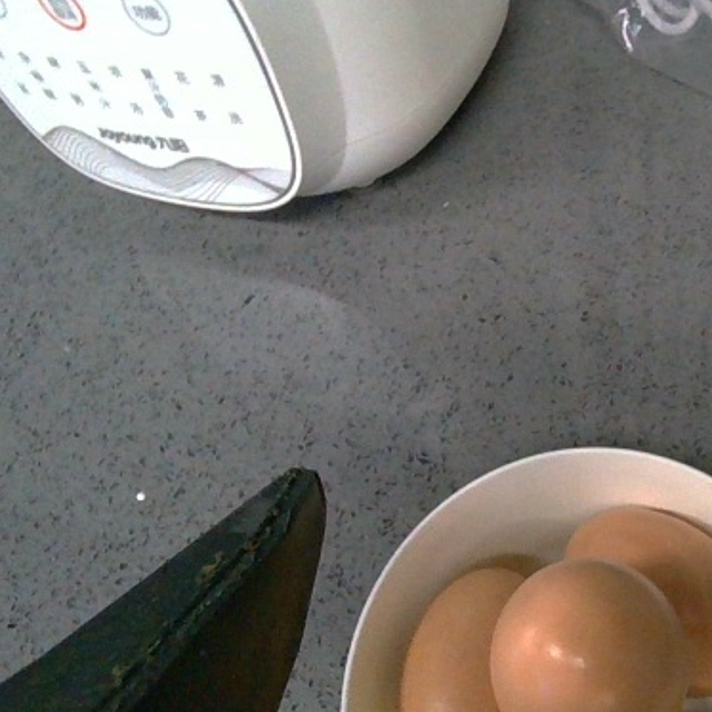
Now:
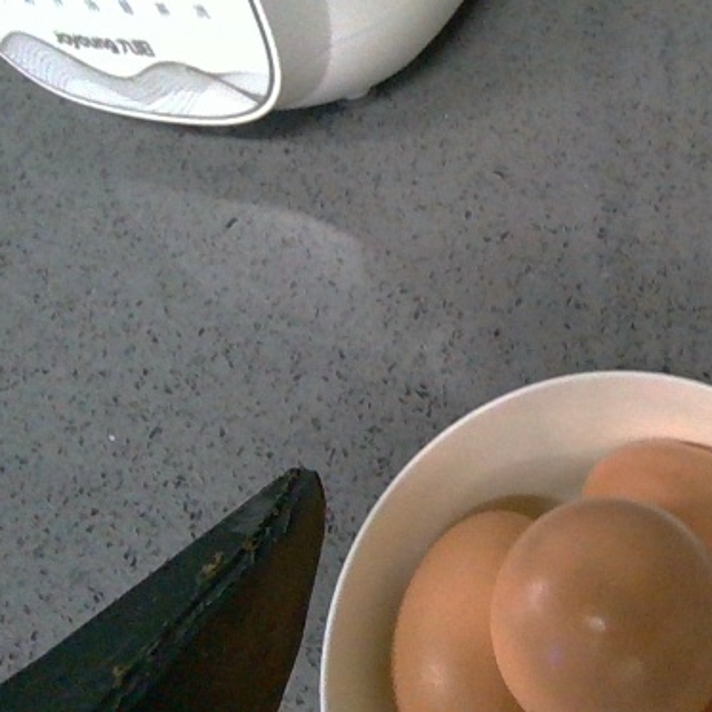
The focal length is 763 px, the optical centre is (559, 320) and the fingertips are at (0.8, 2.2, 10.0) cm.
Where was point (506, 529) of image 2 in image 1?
[501, 584]
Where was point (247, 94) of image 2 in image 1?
[270, 187]
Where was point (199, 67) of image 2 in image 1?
[228, 163]
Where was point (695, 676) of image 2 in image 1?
[658, 709]
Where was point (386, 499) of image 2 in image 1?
[396, 558]
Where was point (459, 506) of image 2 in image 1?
[459, 564]
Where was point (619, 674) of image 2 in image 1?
[596, 706]
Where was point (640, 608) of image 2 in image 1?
[614, 651]
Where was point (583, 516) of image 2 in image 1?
[566, 574]
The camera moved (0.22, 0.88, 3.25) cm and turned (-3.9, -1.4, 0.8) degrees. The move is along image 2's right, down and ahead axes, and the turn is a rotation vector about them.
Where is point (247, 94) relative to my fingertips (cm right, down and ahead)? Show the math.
Match in image 1: (270, 187)
Lens distortion: small
Corrected for the turn = (270, 187) rotated by (3.9, 1.4, -0.8) degrees = (285, 138)
Parallax in y = 138 - 94 = 44 px
Pixels from centre = 138 - 320 = -182 px
Depth = (focal length × move down - pixels from centre × move ahead) / parallax = (763 × 0.88 - (-182) × 3.25) / 44 = (671.44 - (-591.5)) / 44 = 1262.94 / 44 = 28.7 cm
Right of the camera ≈ -11.8 cm
Down from the camera ≈ -8.6 cm
From the fingertips = (right, down, depth) - fingertips = (-11.8, -8.6, 28.7) - (0.8, 2.2, 10.0) = (-12.6, -10.8, 18.7) cm
Is that point where the fingertips would close? no
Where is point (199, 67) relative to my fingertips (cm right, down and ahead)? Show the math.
Match in image 1: (228, 163)
Lens distortion: small
Corrected for the turn = (228, 163) rotated by (3.9, 1.4, -0.8) degrees = (242, 115)
Parallax in y = 115 - 67 = 48 px
Pixels from centre = 115 - 320 = -205 px
Depth = (focal length × move down - pixels from centre × move ahead) / parallax = (763 × 0.88 - (-205) × 3.25) / 48 = (671.44 - (-666.25)) / 48 = 1337.69 / 48 = 27.9 cm
Right of the camera = (x - centre x) × depth / focal length = (199 - 559) × 27.9 / 763 = -13.2 cm
Down from the camera = (y - centre y) × depth / focal length = (67 - 320) × 27.9 / 763 = -9.3 cm
From the fingertips = (right, down, depth) - fingertips = (-13.2, -9.3, 27.9) - (0.8, 2.2, 10.0) = (-14.0, -11.5, 17.9) cm
Is that point where the fingertips would close? no
